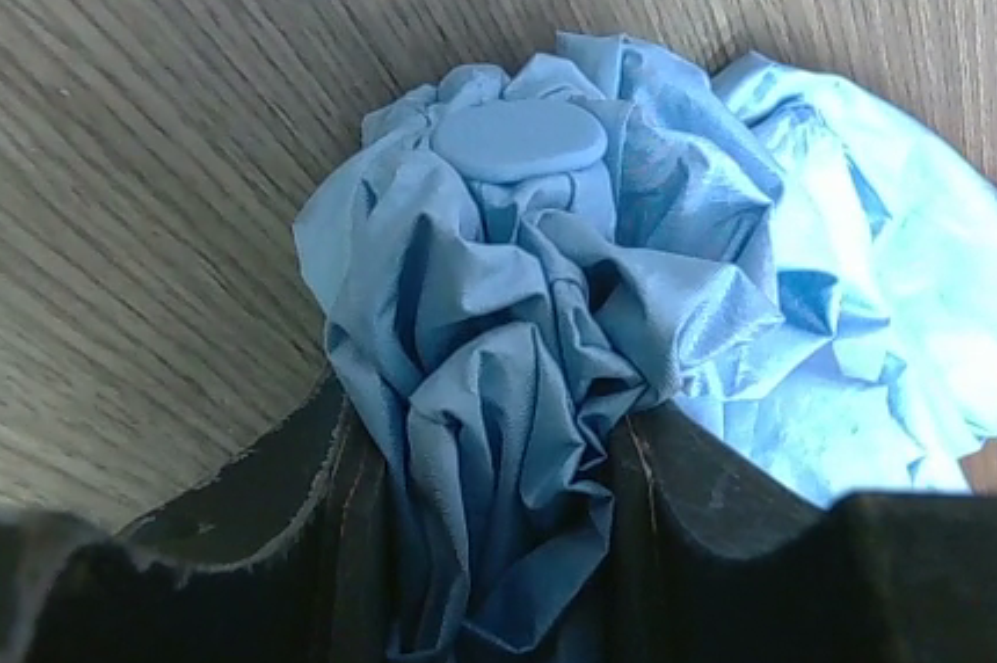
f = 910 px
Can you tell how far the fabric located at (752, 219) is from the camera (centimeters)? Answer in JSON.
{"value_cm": 13.8}

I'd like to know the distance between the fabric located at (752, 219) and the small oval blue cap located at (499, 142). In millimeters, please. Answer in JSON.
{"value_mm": 42}

